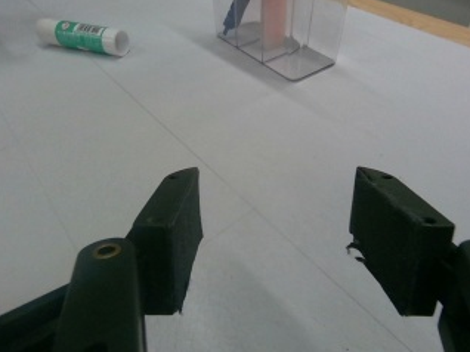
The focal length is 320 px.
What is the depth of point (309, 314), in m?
0.151
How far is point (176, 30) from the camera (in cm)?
36.3
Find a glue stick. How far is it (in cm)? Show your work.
Location: (83, 36)
Edge pixels: (80, 49), (84, 24)
Span in the image = √((84 − 80)² + (49 − 24)²) = 25 px
Physical span ≈ 2.4 cm
Distance = focal length × physical span / span in the image = 320 × 2.4 / 25 = 30.7 cm
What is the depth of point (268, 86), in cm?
28.2
